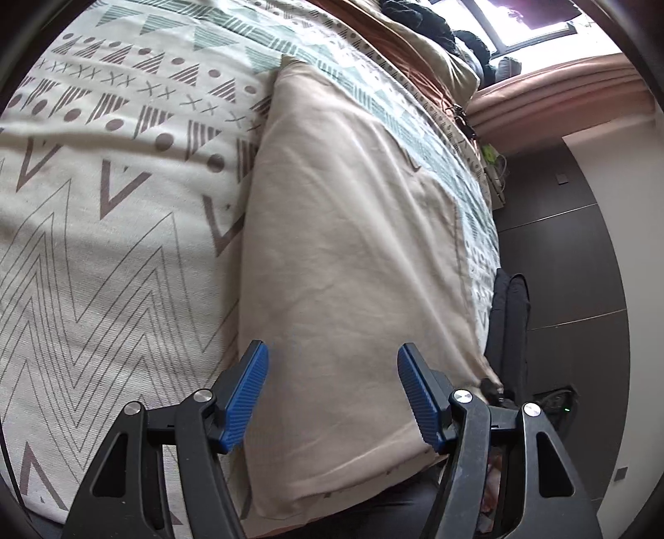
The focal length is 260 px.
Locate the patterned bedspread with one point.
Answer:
[104,187]

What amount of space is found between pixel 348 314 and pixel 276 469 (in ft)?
0.332

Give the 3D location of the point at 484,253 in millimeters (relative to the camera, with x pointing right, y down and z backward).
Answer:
(405, -74, -586)

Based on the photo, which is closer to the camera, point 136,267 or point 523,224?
point 136,267

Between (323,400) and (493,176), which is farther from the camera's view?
(493,176)

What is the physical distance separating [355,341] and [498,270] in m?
0.709

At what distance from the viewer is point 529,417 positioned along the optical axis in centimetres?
5.6

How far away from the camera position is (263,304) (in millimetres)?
136

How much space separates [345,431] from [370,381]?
0.035 m

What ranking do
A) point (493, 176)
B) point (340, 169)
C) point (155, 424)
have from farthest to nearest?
point (493, 176) → point (340, 169) → point (155, 424)

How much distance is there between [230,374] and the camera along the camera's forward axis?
8.7cm

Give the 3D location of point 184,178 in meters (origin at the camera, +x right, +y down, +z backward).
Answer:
(-0.102, -0.072, -0.147)

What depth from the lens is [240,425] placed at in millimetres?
74

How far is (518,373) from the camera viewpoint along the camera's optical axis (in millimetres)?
398

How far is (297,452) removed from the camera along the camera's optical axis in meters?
0.114

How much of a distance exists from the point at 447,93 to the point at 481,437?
3.530ft

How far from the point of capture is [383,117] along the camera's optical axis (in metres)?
0.378

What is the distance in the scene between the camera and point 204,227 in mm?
153
